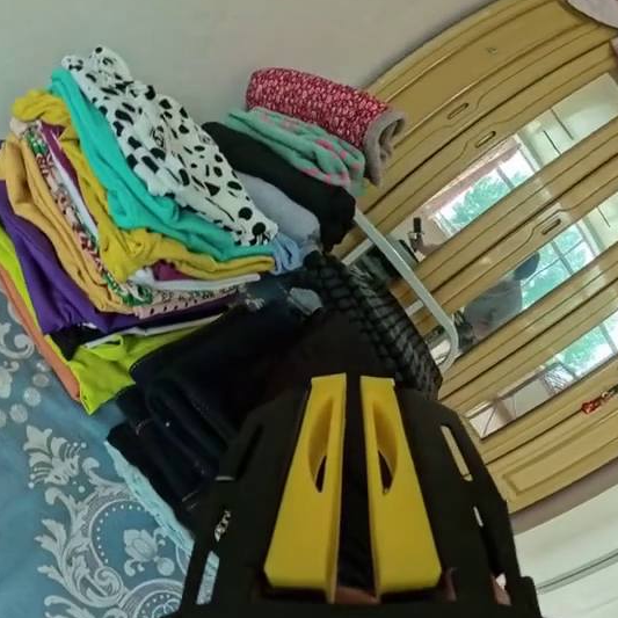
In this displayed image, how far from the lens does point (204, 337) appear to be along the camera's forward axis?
45.4 cm

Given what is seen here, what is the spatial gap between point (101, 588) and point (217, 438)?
293 mm

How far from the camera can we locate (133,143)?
42.7 cm

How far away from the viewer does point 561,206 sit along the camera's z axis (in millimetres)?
1082

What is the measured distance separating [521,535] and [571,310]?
3.974 feet

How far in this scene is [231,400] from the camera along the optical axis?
0.404 m

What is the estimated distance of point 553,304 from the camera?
46.40 inches

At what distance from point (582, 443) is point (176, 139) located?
1.943m

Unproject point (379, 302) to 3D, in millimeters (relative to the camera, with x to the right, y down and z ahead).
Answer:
(210, -25, 972)

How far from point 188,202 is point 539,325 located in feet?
4.630

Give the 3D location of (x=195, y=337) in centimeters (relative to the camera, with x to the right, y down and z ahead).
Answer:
(-15.9, 3.5, 44.8)

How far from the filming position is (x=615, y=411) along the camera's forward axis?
1.084 metres

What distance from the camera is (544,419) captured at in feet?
4.058

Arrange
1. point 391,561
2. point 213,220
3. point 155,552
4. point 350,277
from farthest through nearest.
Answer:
point 350,277
point 213,220
point 155,552
point 391,561

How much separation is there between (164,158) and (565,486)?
2102 millimetres

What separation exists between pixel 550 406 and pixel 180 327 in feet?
5.135

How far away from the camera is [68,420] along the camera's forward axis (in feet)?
1.405

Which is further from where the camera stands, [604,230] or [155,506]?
[604,230]

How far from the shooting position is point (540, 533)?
1144mm

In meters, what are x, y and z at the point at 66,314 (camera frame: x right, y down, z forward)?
(-0.346, -0.012, 0.405)

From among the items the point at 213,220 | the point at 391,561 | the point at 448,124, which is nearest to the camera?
the point at 391,561

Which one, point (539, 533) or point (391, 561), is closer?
point (391, 561)

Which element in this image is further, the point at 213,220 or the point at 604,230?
the point at 604,230
